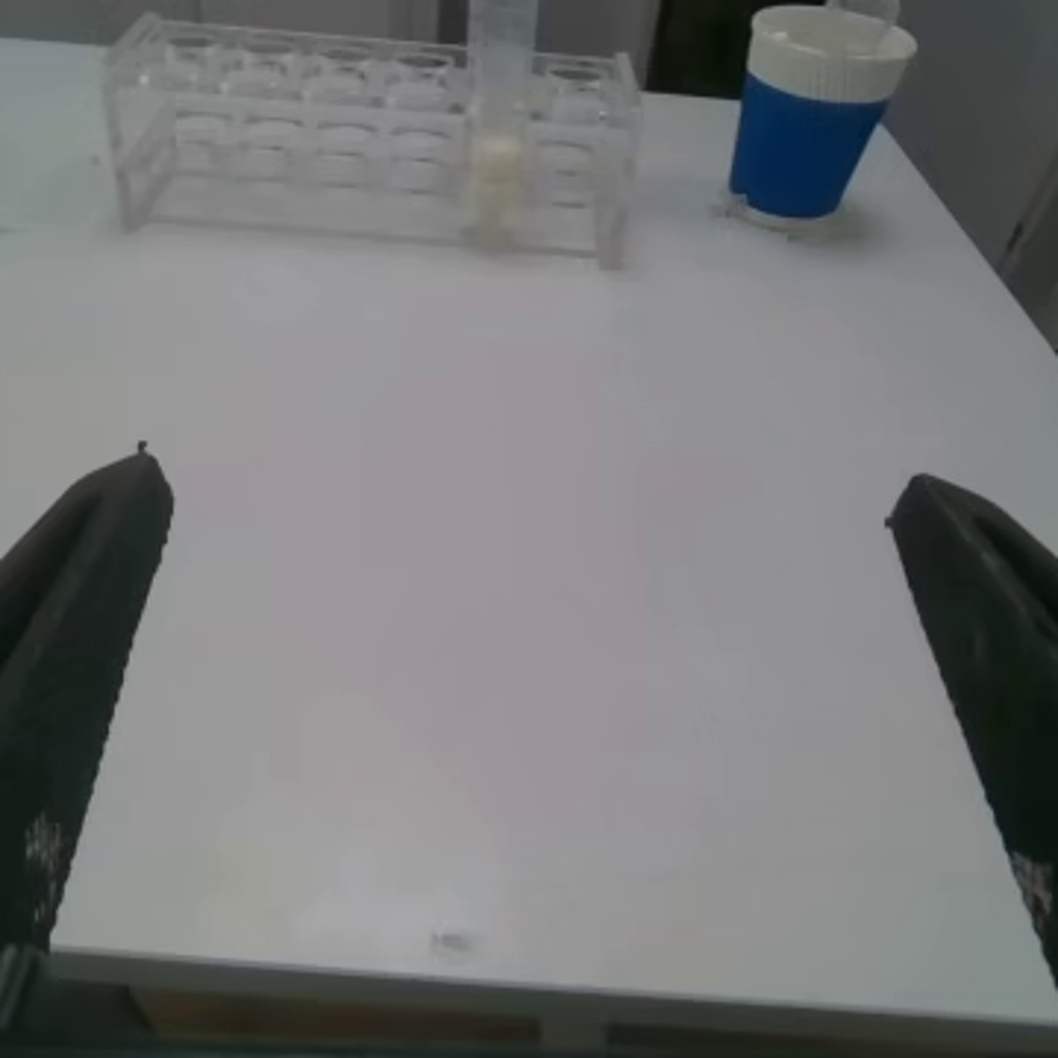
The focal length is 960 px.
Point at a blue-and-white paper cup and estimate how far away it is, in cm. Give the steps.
Pixel: (827, 60)
Edges: (740, 108), (874, 128)
Apparent size = sqrt((874 - 740)^2 + (128 - 108)^2) = 135 px
True size: about 6.4 cm
Distance from the camera = focal length * true size / apparent size = 960 * 6.4 / 135 = 45.5 cm
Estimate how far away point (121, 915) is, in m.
0.22
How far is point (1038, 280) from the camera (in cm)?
159.9
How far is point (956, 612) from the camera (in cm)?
10.3
